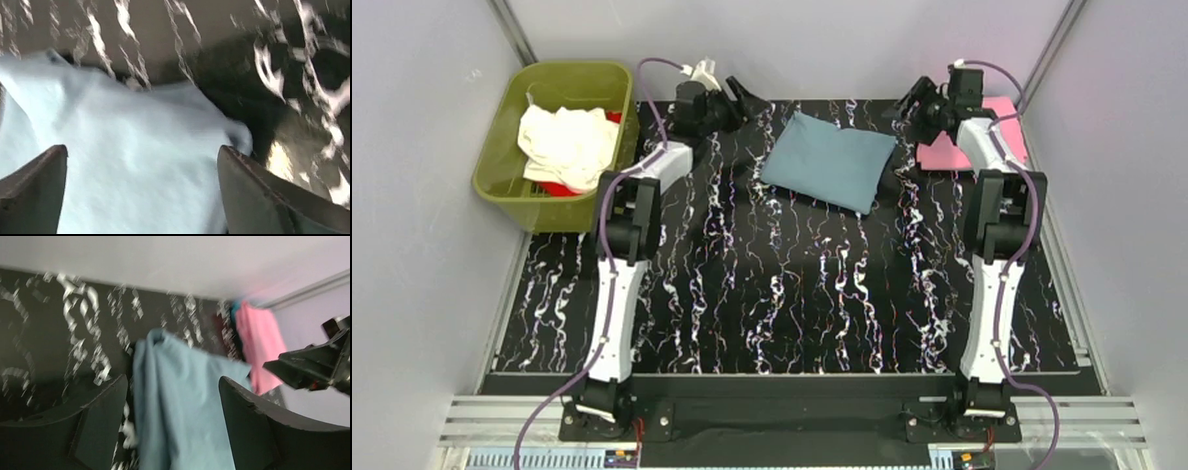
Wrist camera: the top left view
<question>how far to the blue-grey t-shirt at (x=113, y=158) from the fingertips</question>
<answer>3.2 inches from the fingertips.</answer>
